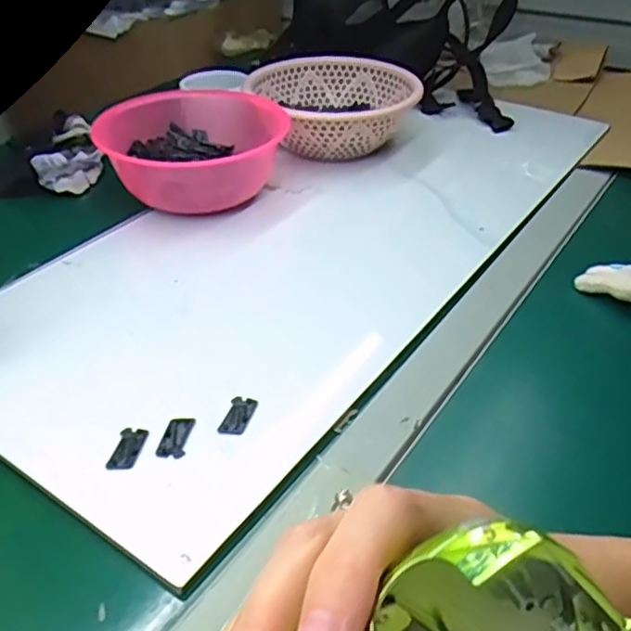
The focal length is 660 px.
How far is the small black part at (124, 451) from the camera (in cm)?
42.9
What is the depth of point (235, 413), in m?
0.451
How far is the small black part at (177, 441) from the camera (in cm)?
43.7
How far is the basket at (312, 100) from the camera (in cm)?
80.8
